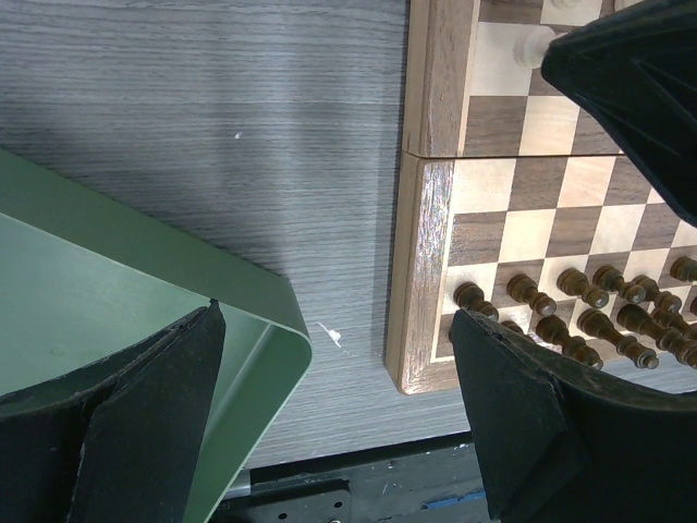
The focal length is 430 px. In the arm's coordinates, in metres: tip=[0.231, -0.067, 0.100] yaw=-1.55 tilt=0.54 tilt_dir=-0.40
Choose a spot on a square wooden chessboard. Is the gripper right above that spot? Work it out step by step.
Square wooden chessboard: at (487, 220)
Going straight down, the gripper lands at: (301, 237)
Error right in the image: about 0.093 m
Error up in the image: about 0.011 m
Image right, in the arm's axes = (cos(yaw), sin(yaw)) = (cos(-1.55), sin(-1.55)) = (0.021, -1.000)
Image up, in the arm's axes = (-sin(yaw), cos(yaw)) = (1.000, 0.021)
Move = error right * image right + error up * image up = 0.093 * (0.021, -1.000) + 0.011 * (1.000, 0.021) = (0.013, -0.093) m
New position = tip + move = (0.231, -0.067) + (0.013, -0.093) = (0.244, -0.160) m
Length of the move = sqrt(0.013^2 + (-0.093)^2) = 0.094 m
Lined up (within 0.02 m)? 0.094 >= 0.02, so no
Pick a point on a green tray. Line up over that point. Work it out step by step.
Green tray: at (98, 272)
Going straight down, the gripper lands at: (301, 237)
Error right in the image: about -0.102 m
Error up in the image: about -0.011 m
Image right, in the arm's axes = (cos(yaw), sin(yaw)) = (cos(-1.55), sin(-1.55)) = (0.021, -1.000)
Image up, in the arm's axes = (-sin(yaw), cos(yaw)) = (1.000, 0.021)
Move = error right * image right + error up * image up = -0.102 * (0.021, -1.000) + (-0.011) * (1.000, 0.021) = (-0.013, 0.102) m
New position = tip + move = (0.231, -0.067) + (-0.013, 0.102) = (0.218, 0.035) m
Length of the move = sqrt((-0.013)^2 + 0.102^2) = 0.103 m
Lined up before the move (within 0.02 m)? 0.103 >= 0.02, so no
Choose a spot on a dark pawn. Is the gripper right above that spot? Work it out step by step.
Dark pawn: at (608, 278)
Going straight down, the gripper lands at: (301, 237)
Error right in the image: about 0.176 m
Error up in the image: about -0.029 m
Image right, in the arm's axes = (cos(yaw), sin(yaw)) = (cos(-1.55), sin(-1.55)) = (0.021, -1.000)
Image up, in the arm's axes = (-sin(yaw), cos(yaw)) = (1.000, 0.021)
Move = error right * image right + error up * image up = 0.176 * (0.021, -1.000) + (-0.029) * (1.000, 0.021) = (-0.025, -0.177) m
New position = tip + move = (0.231, -0.067) + (-0.025, -0.177) = (0.206, -0.244) m
Length of the move = sqrt((-0.025)^2 + (-0.177)^2) = 0.179 m
Lined up (within 0.02 m)? 0.179 >= 0.02, so no
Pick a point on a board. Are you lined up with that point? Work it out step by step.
Board: at (475, 104)
Going straight down, the gripper lands at: (301, 237)
Error right in the image: about 0.078 m
Error up in the image: about 0.067 m
Image right, in the arm's axes = (cos(yaw), sin(yaw)) = (cos(-1.55), sin(-1.55)) = (0.021, -1.000)
Image up, in the arm's axes = (-sin(yaw), cos(yaw)) = (1.000, 0.021)
Move = error right * image right + error up * image up = 0.078 * (0.021, -1.000) + 0.067 * (1.000, 0.021) = (0.069, -0.077) m
New position = tip + move = (0.231, -0.067) + (0.069, -0.077) = (0.300, -0.144) m
Length of the move = sqrt(0.069^2 + (-0.077)^2) = 0.103 m
Lined up (within 0.02 m)? 0.103 >= 0.02, so no
